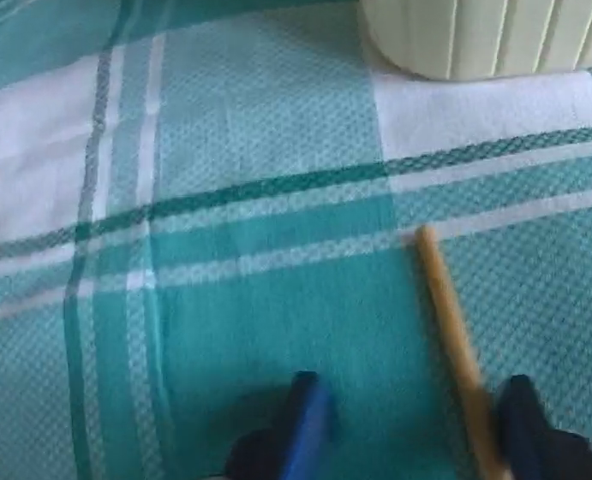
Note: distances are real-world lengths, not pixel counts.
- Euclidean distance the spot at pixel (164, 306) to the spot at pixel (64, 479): 5.7 cm.
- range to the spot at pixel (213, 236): 14.9 cm.
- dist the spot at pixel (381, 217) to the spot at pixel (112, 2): 16.5 cm.
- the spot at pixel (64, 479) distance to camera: 12.6 cm.
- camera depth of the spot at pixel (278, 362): 13.0 cm.
